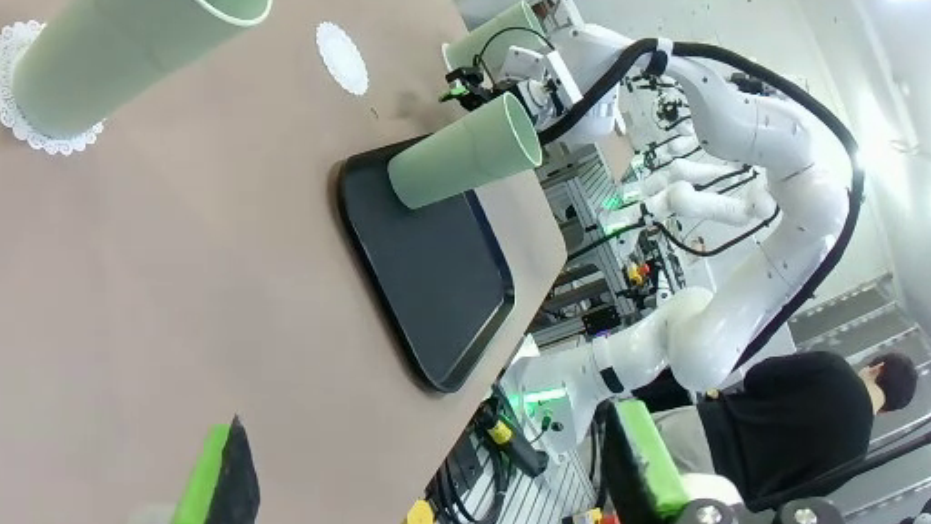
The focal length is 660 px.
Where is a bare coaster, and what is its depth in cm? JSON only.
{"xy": [337, 57], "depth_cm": 74.2}
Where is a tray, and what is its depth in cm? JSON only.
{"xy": [444, 282], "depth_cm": 76.2}
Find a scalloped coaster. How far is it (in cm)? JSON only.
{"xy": [4, 79], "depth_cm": 33.6}
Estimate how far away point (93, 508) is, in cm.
29.3
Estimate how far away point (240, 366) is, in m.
0.438
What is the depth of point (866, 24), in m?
3.341
